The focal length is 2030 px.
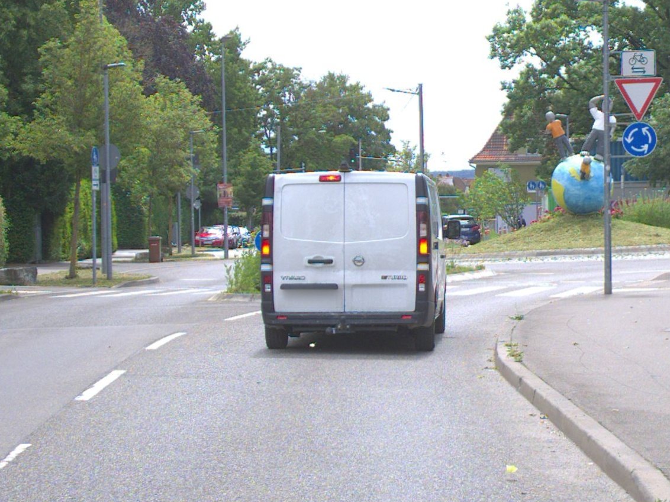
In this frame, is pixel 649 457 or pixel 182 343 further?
pixel 182 343

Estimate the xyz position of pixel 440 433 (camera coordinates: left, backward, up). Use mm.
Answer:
(-721, -13919, -1248)

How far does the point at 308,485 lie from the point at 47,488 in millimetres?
1432

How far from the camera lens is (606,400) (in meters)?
15.1

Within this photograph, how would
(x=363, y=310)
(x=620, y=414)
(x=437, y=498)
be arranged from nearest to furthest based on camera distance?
(x=437, y=498) → (x=620, y=414) → (x=363, y=310)

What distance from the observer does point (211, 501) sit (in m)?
10.6

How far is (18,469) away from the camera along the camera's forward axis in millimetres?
11909

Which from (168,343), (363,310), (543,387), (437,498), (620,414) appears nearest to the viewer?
(437,498)

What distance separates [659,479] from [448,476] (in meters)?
1.40

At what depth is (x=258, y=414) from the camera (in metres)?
15.0

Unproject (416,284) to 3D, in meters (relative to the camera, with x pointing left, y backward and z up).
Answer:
(-0.84, -20.91, -0.34)

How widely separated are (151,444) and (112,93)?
37.2 m

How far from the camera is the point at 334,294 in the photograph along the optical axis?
68.8 feet

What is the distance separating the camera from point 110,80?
49.9 meters

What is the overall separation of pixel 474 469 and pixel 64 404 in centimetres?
480

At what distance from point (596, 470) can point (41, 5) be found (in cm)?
6047

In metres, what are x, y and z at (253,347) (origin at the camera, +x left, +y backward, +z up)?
(0.90, -22.51, -1.07)

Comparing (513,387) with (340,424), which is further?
(513,387)

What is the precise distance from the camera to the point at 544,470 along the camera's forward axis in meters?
12.0

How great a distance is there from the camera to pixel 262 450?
1289 centimetres

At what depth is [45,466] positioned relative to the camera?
12.2 meters

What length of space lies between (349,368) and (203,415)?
4948 millimetres

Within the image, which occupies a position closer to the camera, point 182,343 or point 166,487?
point 166,487
